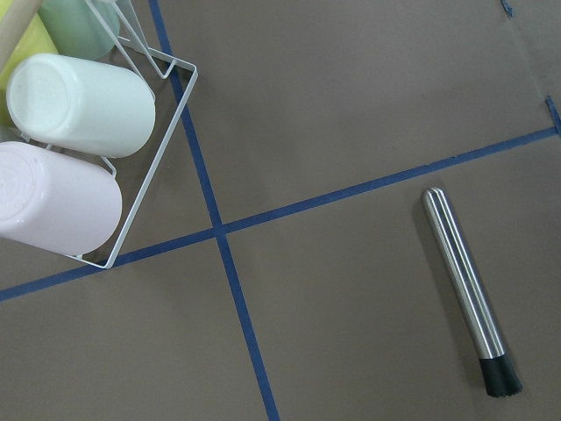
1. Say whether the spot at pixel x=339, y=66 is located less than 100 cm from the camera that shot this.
Yes
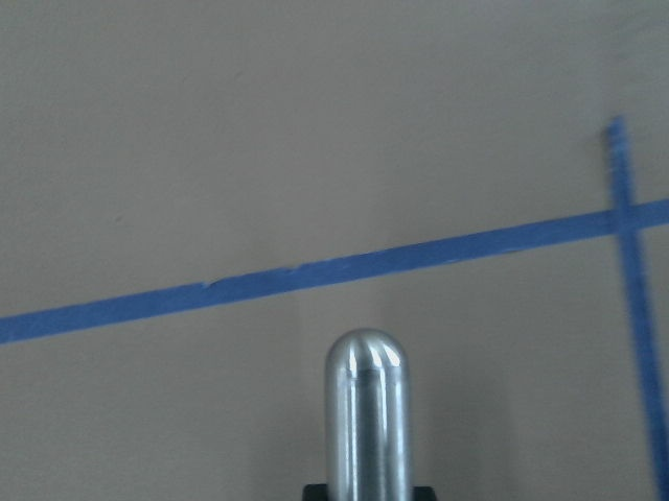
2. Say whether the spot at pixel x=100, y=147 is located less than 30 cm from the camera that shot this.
Yes
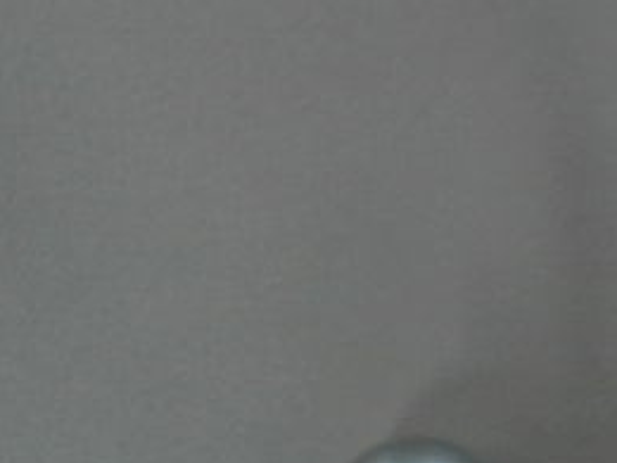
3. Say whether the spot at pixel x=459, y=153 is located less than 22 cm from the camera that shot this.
Yes
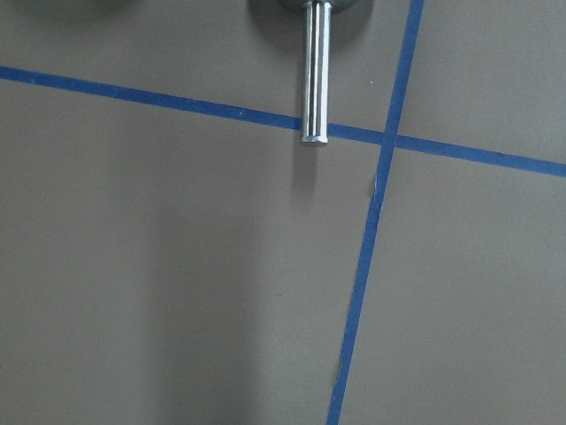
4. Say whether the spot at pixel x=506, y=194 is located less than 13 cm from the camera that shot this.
No
